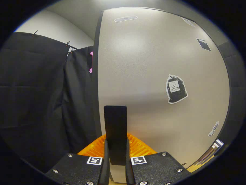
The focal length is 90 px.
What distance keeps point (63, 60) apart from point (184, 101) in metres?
1.251

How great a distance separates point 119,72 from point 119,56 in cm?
3.4

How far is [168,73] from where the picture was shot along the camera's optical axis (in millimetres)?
129

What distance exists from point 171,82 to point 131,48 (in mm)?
95

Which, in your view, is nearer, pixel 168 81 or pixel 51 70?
pixel 168 81

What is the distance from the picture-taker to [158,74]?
0.132 metres

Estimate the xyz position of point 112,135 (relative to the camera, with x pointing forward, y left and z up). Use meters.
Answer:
(0.110, 0.014, -0.068)

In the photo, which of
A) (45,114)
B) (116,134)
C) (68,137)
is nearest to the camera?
(116,134)

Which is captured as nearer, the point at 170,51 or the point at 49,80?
the point at 170,51

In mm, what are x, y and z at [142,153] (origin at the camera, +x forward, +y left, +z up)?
(78, -25, -80)

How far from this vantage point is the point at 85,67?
888 mm

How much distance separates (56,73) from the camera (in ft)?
2.586

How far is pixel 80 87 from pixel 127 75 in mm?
858

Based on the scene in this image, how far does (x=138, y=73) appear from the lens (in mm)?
138

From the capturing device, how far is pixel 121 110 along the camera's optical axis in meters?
0.112

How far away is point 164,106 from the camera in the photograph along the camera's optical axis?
13.1 cm

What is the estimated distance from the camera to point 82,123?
82.0cm

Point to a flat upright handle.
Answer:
(115,131)
